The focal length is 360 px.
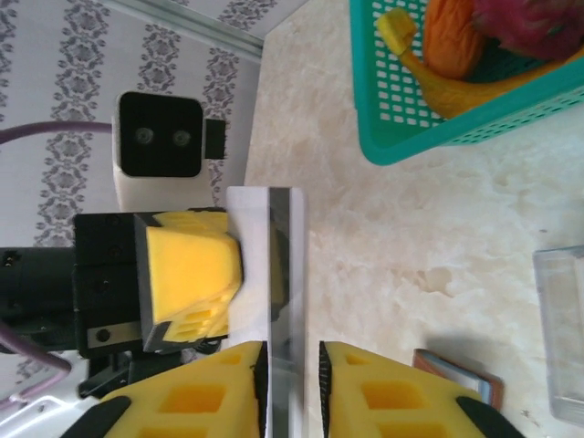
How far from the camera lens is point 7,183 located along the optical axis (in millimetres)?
623

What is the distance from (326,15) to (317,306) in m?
0.459

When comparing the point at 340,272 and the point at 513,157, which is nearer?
the point at 513,157

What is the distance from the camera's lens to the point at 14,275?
203 mm

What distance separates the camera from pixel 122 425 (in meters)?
0.056

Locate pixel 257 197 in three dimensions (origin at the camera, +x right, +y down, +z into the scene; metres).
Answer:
(-0.010, -0.007, 0.101)

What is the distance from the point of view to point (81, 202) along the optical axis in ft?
2.248

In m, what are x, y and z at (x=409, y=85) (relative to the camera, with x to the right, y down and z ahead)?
(0.108, -0.127, 0.328)

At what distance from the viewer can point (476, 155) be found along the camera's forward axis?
0.328 meters

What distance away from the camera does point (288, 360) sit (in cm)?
9.9

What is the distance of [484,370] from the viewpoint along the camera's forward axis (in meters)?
0.301

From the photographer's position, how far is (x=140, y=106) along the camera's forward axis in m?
0.174

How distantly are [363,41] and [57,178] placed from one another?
0.612m

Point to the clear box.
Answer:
(561, 329)

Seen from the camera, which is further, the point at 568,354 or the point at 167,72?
the point at 167,72

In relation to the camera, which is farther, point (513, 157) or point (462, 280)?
point (462, 280)

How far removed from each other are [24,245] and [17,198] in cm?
8.4

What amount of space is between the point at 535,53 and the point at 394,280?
242 mm
